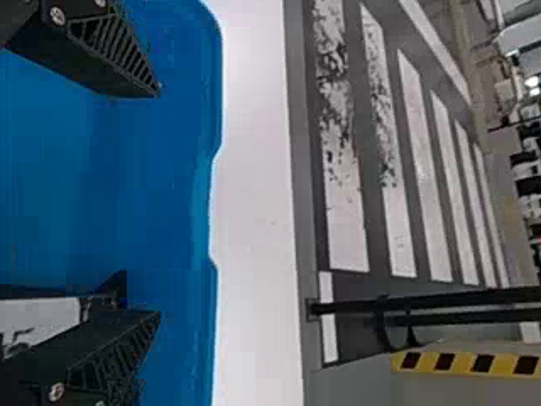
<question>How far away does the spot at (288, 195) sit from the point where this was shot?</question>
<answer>Depth: 447 mm.</answer>
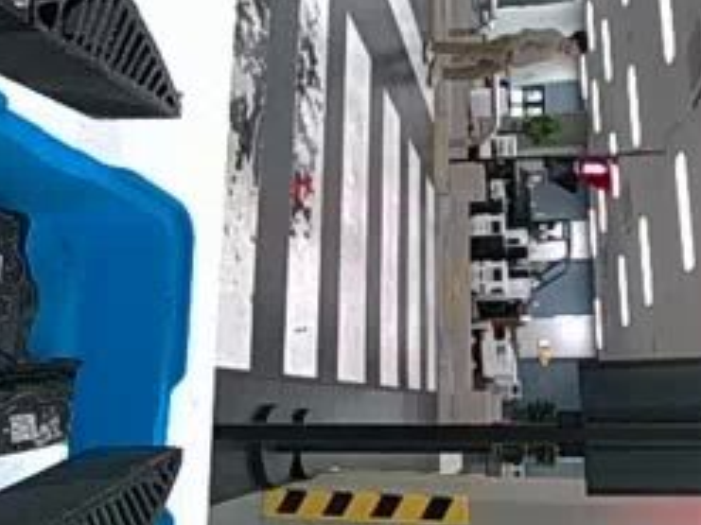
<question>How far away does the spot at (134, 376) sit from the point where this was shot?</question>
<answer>Depth: 407 mm.</answer>
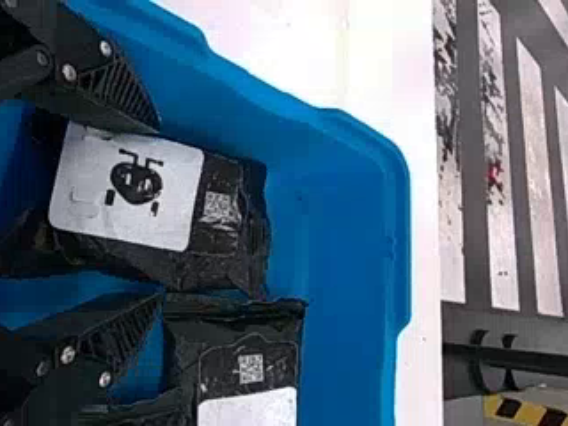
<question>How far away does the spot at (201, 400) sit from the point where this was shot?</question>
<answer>Depth: 190 mm.</answer>
